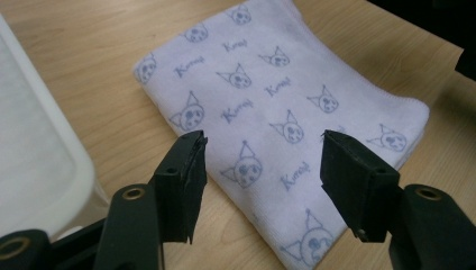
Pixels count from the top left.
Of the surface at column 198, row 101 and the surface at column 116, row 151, the surface at column 116, row 151 is lower.
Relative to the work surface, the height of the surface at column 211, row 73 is 3.6 centimeters.
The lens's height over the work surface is 16.9 centimeters.
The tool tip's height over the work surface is 7.3 centimeters.
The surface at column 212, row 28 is 4.2 centimeters above the work surface.
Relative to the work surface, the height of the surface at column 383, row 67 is 0.0 centimeters.
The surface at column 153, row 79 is 2.9 centimeters above the work surface.
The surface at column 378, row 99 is 2.3 centimeters above the work surface.
